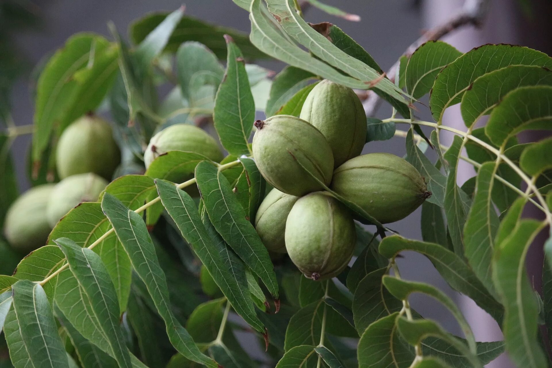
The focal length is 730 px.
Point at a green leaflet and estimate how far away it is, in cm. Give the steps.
Location: (210, 251)
Edge pixels: (158, 179), (264, 331)
Size in pixels = sqrt((264 - 158)^2 + (331 - 179)^2) = 185 px
Real size ≈ 7.7 cm
Distance = focal length * real size / size in pixels = 730 * 7.7 / 185 = 30.4 cm
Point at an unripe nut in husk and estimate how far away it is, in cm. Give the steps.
Location: (381, 186)
Edge pixels: (333, 174), (428, 197)
Size in pixels = sqrt((428 - 333)^2 + (197 - 174)^2) = 98 px
Real size ≈ 4.0 cm
Distance = focal length * real size / size in pixels = 730 * 4.0 / 98 = 29.8 cm
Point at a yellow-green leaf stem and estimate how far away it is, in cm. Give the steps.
Location: (137, 211)
Edge pixels: (39, 282), (238, 160)
Size in pixels = sqrt((238 - 39)^2 + (282 - 160)^2) = 233 px
Real size ≈ 10.6 cm
Distance = focal length * real size / size in pixels = 730 * 10.6 / 233 = 33.2 cm
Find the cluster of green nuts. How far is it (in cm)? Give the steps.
Location: (322, 169)
Edge pixels: (320, 279), (331, 81)
Size in pixels = sqrt((331 - 320)^2 + (279 - 81)^2) = 198 px
Real size ≈ 8.2 cm
Distance = focal length * real size / size in pixels = 730 * 8.2 / 198 = 30.2 cm
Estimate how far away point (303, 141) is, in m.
0.301
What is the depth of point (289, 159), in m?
0.299
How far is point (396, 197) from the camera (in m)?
0.299
